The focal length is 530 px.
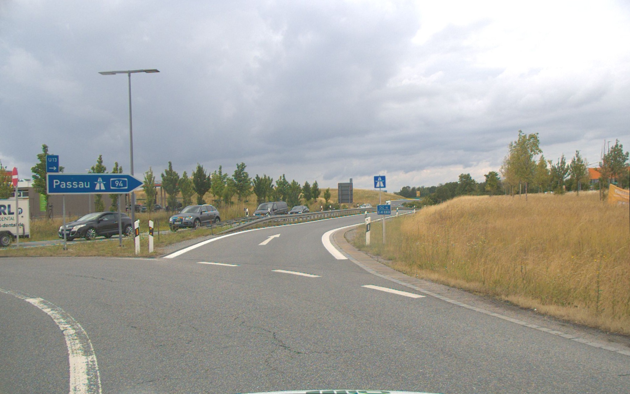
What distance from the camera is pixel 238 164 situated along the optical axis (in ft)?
251

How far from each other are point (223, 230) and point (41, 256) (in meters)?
11.2

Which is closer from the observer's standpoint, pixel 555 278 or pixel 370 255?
pixel 555 278

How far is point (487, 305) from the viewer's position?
25.0 feet

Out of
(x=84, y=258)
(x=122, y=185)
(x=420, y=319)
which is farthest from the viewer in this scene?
(x=122, y=185)

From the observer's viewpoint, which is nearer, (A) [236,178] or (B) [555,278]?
(B) [555,278]

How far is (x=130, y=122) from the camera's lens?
2271 centimetres

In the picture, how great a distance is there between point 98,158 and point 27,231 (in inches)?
937

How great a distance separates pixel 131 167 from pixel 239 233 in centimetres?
630

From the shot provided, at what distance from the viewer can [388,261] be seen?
1341 centimetres

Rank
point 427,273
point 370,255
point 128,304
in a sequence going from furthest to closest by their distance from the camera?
point 370,255
point 427,273
point 128,304

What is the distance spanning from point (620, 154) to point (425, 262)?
3852 cm

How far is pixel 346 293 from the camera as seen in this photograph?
28.7 ft

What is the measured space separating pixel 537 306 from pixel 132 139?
19.4 metres

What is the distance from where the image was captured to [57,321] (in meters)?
7.00

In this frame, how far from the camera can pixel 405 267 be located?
12005mm

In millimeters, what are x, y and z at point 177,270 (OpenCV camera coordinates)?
(-3345, 1694, 12382)

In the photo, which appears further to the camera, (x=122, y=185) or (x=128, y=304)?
(x=122, y=185)

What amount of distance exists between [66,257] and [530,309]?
49.3 ft

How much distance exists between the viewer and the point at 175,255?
16478 mm

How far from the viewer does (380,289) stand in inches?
358

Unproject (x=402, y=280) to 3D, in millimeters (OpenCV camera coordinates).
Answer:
(1586, 1584, 10154)

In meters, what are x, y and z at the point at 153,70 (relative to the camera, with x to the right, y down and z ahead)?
(-7.12, -5.02, 22.66)
